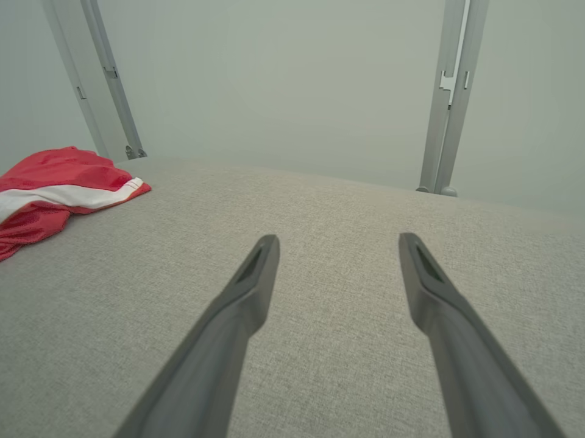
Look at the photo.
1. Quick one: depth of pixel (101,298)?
28.8 centimeters
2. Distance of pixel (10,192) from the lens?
36.7 centimeters
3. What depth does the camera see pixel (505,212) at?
35.9 centimeters
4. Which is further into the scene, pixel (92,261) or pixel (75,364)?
pixel (92,261)
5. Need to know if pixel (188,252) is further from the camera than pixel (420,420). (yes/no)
yes
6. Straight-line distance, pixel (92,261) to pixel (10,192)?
13.9 centimeters
